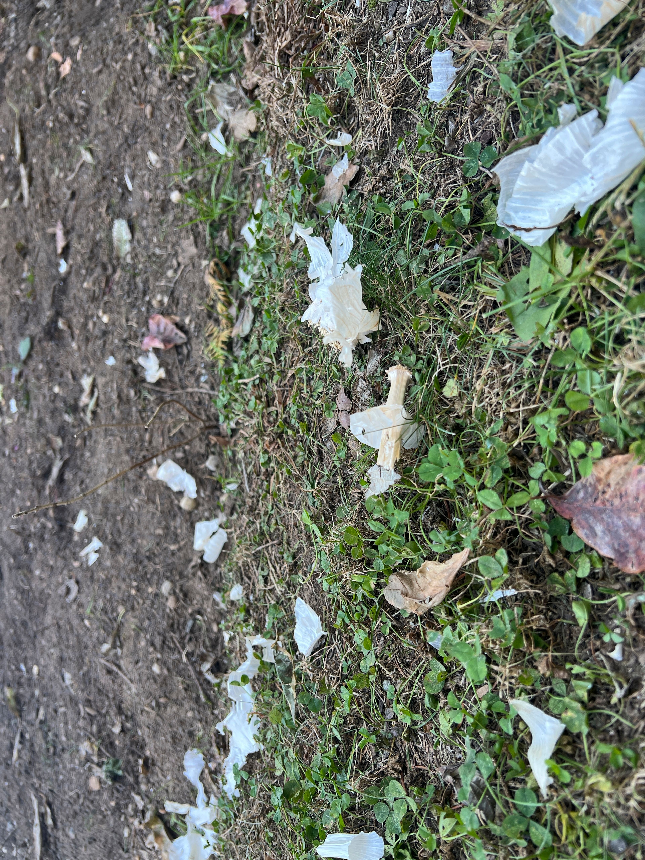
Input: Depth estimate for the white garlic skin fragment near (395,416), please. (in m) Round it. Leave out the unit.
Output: 0.33
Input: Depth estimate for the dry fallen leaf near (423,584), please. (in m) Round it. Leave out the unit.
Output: 0.32
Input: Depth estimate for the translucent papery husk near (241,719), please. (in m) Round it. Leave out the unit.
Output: 0.42
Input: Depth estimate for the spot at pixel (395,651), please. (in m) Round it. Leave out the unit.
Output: 0.33
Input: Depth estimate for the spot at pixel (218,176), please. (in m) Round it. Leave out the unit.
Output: 0.46
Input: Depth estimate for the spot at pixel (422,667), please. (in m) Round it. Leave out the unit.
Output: 0.32
